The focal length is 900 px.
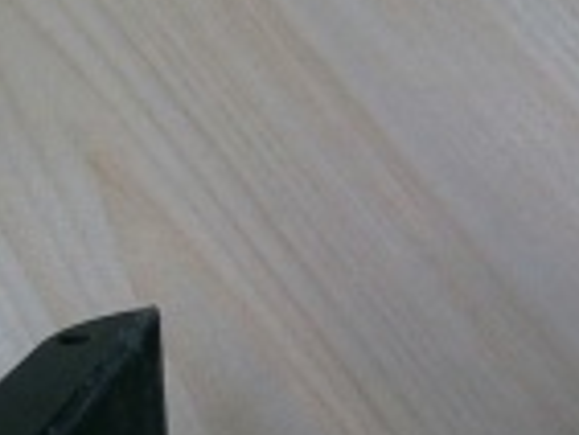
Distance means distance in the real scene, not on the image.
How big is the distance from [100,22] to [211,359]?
63 mm

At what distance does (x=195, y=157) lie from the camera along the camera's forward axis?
147mm

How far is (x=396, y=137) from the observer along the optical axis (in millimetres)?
145

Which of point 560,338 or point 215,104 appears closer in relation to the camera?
point 560,338

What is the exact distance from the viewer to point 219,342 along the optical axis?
0.134 m

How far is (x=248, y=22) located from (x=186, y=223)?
0.125ft

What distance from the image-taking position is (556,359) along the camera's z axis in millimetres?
127

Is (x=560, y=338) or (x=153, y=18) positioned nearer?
(x=560, y=338)

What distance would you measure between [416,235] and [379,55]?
0.109 ft

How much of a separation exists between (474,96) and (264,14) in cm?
3.9

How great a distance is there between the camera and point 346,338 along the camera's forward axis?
132 millimetres

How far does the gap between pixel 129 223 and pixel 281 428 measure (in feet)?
0.133

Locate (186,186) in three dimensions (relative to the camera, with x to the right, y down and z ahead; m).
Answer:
(-0.016, -0.005, 0.145)

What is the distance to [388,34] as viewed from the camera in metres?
0.153

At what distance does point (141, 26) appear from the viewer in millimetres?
158

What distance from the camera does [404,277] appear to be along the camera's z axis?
135 mm

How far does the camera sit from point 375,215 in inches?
5.51

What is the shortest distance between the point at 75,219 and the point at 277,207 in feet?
0.103

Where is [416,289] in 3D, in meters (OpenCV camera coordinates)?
(0.020, 0.011, 0.134)

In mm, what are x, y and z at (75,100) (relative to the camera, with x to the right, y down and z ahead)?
(-34, -19, 153)
